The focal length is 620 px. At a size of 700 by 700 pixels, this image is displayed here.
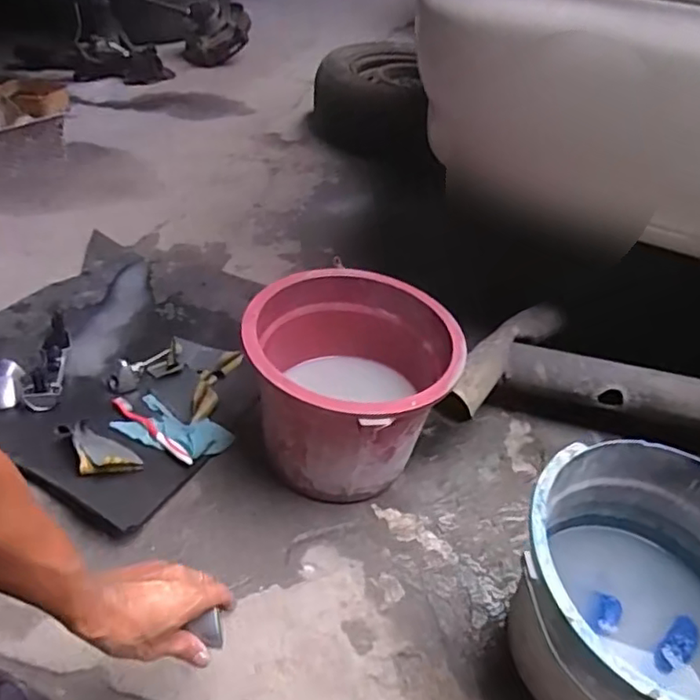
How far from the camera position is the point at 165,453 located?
2.812ft

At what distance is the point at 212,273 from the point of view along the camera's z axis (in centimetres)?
125.6

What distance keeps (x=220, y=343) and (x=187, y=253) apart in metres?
0.342

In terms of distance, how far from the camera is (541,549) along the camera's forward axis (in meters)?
0.565

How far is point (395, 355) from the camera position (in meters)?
0.919

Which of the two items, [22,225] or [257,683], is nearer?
[257,683]

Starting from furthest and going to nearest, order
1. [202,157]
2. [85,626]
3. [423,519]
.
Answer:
[202,157] > [423,519] > [85,626]

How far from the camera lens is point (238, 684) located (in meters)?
0.649

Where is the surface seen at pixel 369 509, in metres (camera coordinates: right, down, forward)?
(0.026, 0.218, 0.846)

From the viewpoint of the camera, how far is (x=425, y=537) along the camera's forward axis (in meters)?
0.826

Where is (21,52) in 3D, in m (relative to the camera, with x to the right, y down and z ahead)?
(-1.283, -1.160, 2.426)

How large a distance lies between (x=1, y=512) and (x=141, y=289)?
0.924 metres

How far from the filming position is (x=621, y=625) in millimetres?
680

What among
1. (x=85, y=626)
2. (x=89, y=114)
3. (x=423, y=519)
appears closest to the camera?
(x=85, y=626)

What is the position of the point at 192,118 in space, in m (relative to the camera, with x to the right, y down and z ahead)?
(-0.537, -0.789, 2.122)

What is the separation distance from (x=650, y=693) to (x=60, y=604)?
44.8 cm

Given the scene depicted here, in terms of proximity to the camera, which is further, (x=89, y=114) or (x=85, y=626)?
(x=89, y=114)

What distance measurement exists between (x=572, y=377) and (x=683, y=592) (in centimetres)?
33.7

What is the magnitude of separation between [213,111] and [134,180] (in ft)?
2.141

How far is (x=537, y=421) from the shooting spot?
3.328ft

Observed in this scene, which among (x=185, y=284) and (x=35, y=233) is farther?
(x=35, y=233)

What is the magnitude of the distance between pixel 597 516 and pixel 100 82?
2491 millimetres

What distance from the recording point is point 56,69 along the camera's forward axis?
8.017ft
